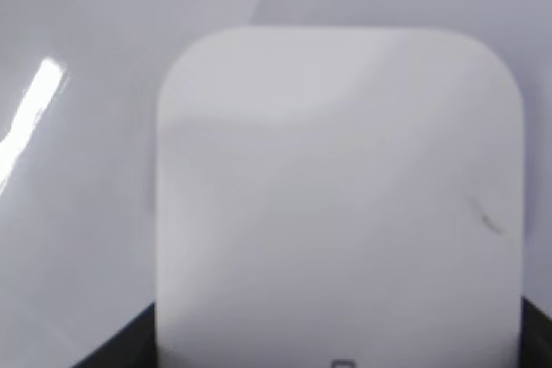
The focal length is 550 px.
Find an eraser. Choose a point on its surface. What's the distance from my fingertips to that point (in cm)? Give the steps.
Where the fingertips would meet: pixel (335, 319), depth ≈ 12.1 cm
Eraser: pixel (338, 247), depth ≈ 8.9 cm
Ahead = object depth - fingertip depth = 8.9 - 12.1 = -3.2 cm
Right of the fingertips ≈ 0.1 cm
Down from the fingertips ≈ -1.8 cm
Straight-line distance = √(ahead² + right² + down²) = √((-3.2)² + 0.1² + (-1.8)²) = 3.7 cm
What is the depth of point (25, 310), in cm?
13.4
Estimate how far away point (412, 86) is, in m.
0.089
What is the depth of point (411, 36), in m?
0.089
